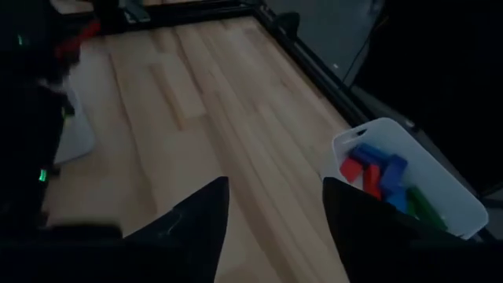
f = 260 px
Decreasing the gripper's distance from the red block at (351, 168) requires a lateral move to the right.
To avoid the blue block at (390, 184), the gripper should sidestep left.
